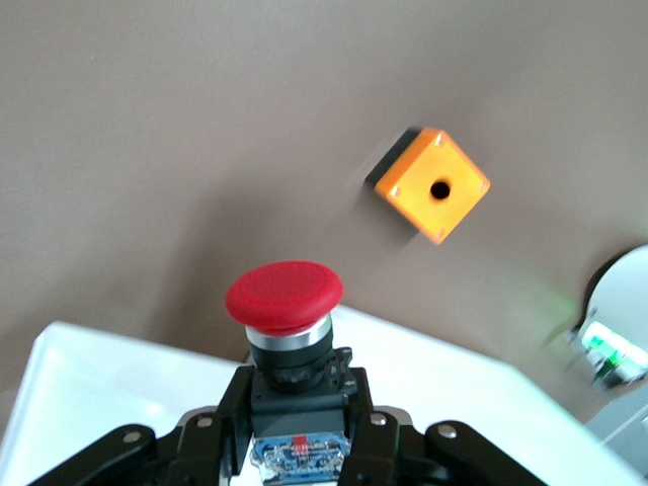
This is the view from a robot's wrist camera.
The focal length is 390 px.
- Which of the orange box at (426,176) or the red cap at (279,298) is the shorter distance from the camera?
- The red cap.
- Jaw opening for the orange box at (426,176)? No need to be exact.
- 10 cm.
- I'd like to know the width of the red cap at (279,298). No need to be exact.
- 4 cm.
